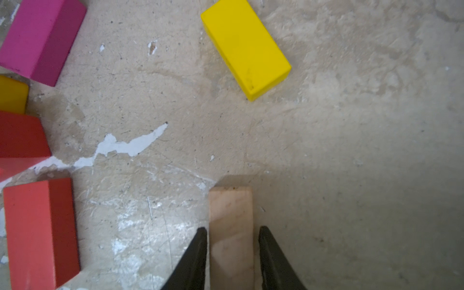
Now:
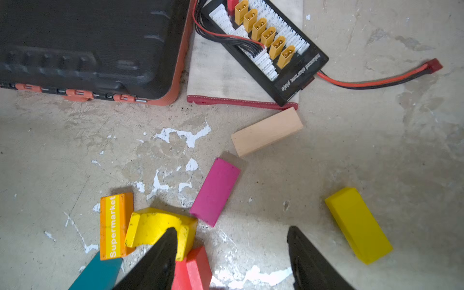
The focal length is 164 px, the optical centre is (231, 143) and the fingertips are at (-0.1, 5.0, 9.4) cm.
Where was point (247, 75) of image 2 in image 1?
out of view
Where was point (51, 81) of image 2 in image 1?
out of view
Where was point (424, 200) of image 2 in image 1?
[351, 9]
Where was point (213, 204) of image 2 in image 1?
[26, 44]
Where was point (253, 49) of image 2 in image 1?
out of view
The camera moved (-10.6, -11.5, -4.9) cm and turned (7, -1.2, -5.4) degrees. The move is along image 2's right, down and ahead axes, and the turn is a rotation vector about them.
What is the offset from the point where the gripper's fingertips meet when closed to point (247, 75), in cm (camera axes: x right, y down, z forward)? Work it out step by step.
Same point in image 1: out of view, so can't triangulate
Depth by eye ≈ 19.5 cm
Right of the camera ≈ 2.0 cm
Down from the camera ≈ -7.6 cm
From the fingertips = (right, down, depth) - fingertips = (2.0, -7.6, 19.5) - (-0.1, 5.0, 9.4) = (2.1, -12.6, 10.1) cm
Is that point where the fingertips would close? no
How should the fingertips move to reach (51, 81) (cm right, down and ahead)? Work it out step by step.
Same point in image 1: out of view, so can't triangulate
Depth by eye ≈ 17.3 cm
Right of the camera ≈ -19.1 cm
Down from the camera ≈ -6.2 cm
From the fingertips = (right, down, depth) - fingertips = (-19.1, -6.2, 17.3) - (-0.1, 5.0, 9.4) = (-19.0, -11.2, 7.9) cm
Is that point where the fingertips would close? no
